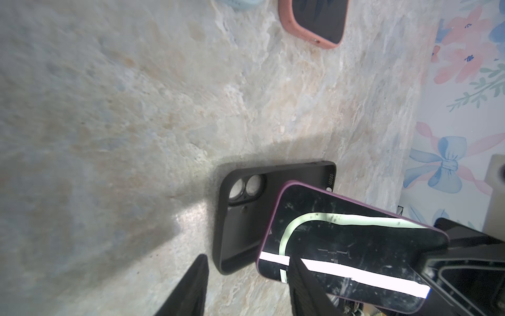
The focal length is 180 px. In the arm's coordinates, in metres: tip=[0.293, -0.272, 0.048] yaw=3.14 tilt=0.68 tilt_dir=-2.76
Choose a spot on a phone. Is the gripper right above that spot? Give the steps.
Phone: at (341, 246)
Where the gripper would land: (215, 231)
Offset right in the picture ≈ 0.077 m
Offset up in the picture ≈ -0.015 m
Picture right, in the arm's axes = (cos(yaw), sin(yaw)) = (cos(3.14), sin(3.14)) = (-1.000, 0.002)
Picture up, in the arm's axes = (-sin(yaw), cos(yaw)) = (-0.002, -1.000)
Move = offset right · picture right + offset up · picture up = 0.077 · (-1.000, 0.002) + (-0.015) · (-0.002, -1.000) = (-0.077, 0.015) m
Goal = tip + move = (0.293, -0.272) + (-0.077, 0.015) = (0.216, -0.257) m
Distance to move = √((-0.077)² + 0.015²) = 0.078 m
Lined up (within 0.02 m)? 0.078 ≥ 0.02, so no
